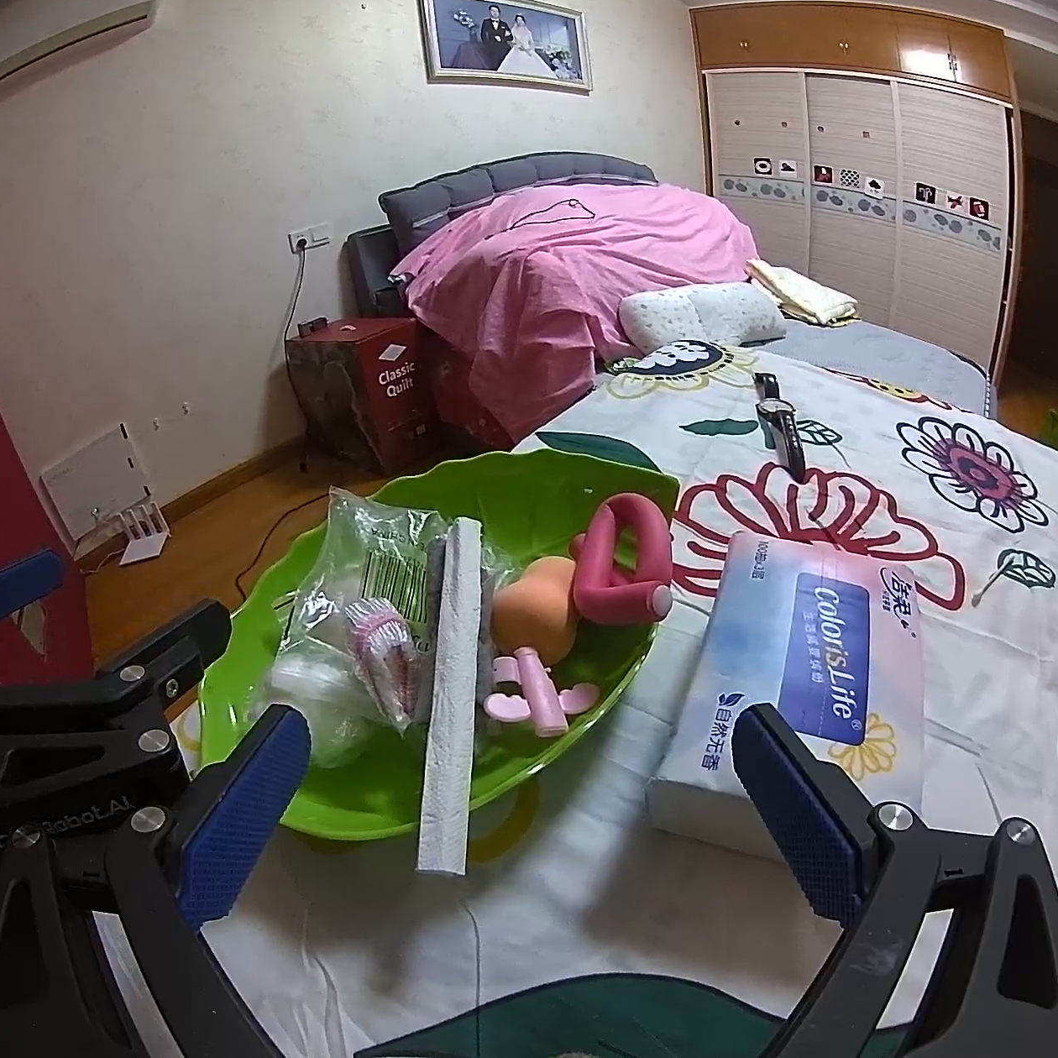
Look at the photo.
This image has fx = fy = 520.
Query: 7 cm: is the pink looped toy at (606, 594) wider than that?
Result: no
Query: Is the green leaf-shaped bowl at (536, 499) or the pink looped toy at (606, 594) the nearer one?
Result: pink looped toy
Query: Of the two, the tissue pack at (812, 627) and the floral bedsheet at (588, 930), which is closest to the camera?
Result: floral bedsheet
